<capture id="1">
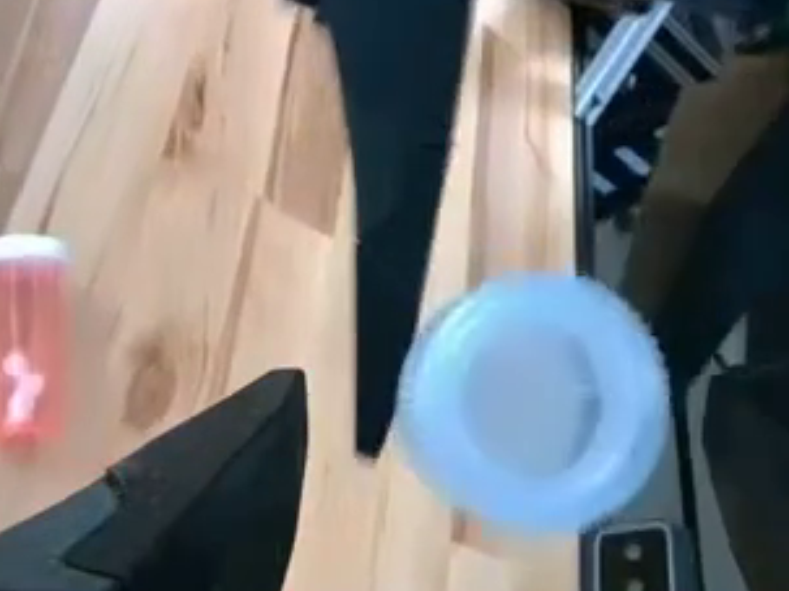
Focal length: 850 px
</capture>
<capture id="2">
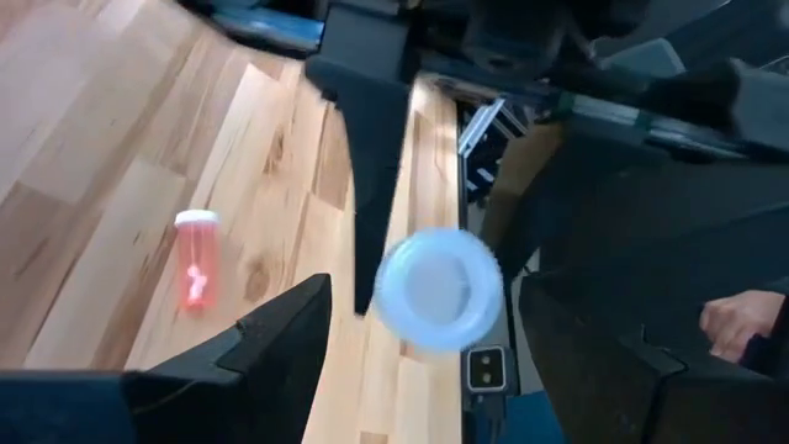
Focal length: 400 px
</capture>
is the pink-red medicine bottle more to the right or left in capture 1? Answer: left
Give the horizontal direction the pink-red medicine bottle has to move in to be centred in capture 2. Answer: right
